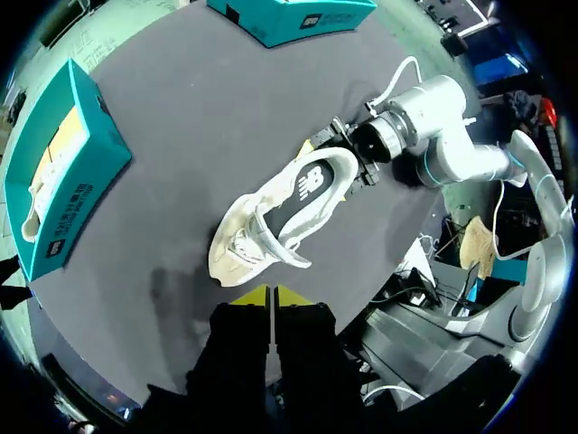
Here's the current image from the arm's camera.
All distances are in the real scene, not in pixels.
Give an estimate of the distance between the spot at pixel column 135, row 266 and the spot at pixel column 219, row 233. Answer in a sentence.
The distance separating the spot at pixel column 135, row 266 and the spot at pixel column 219, row 233 is roughly 7.9 inches.

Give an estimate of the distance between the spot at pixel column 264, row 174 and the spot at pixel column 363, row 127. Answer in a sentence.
The distance separating the spot at pixel column 264, row 174 and the spot at pixel column 363, row 127 is roughly 7.3 inches.

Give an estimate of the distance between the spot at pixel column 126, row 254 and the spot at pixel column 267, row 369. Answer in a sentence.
The distance separating the spot at pixel column 126, row 254 and the spot at pixel column 267, row 369 is roughly 16.4 inches.

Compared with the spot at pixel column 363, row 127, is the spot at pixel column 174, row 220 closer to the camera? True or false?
false

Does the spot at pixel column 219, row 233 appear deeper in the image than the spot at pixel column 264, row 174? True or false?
false

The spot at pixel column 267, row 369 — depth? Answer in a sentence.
From the lens, the spot at pixel column 267, row 369 is about 14.3 inches away.

